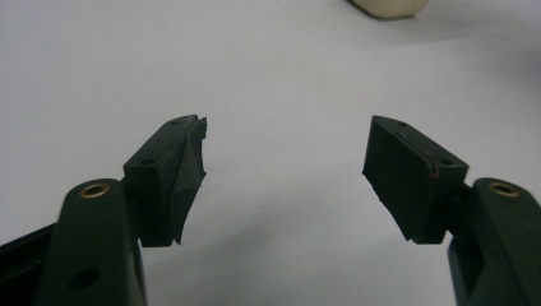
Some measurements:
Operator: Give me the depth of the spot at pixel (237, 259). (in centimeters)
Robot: 11.9 cm
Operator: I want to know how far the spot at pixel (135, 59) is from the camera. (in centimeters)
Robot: 19.8 cm
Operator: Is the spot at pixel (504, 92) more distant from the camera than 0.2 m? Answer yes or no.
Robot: Yes
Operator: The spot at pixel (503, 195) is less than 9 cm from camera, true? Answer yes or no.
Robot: Yes
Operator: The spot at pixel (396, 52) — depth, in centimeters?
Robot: 26.7 cm
